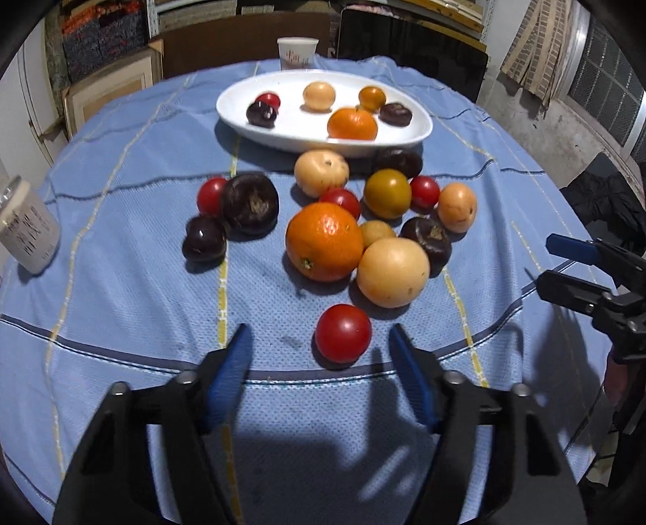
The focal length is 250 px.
Always grabbing the rightmost remaining item in view, which of the dark fruit @ (x=427, y=232) or the orange @ (x=324, y=241) gets picked second?
(1) the dark fruit (2) the orange
=> 2
If the robot was trying to centre the dark fruit @ (x=427, y=232), did its aim overshoot to the right?
(1) yes (2) no
=> 2
